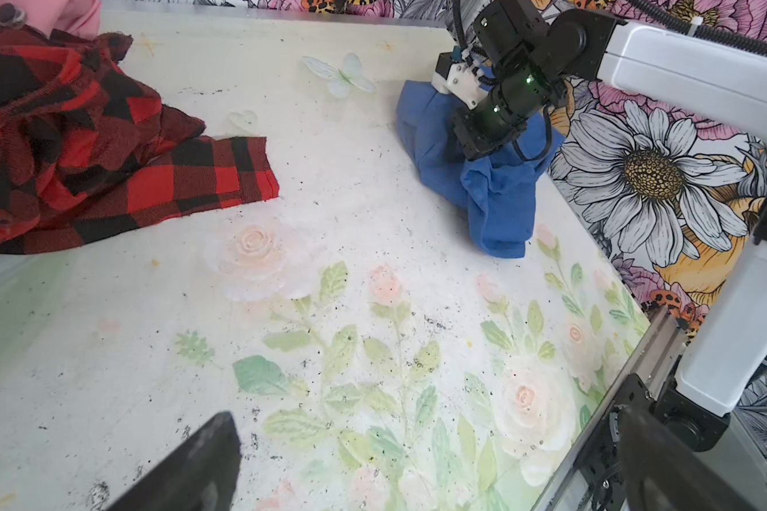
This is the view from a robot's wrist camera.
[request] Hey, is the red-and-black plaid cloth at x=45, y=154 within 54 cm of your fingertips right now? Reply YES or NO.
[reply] YES
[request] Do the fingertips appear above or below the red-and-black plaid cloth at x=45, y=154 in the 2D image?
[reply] below
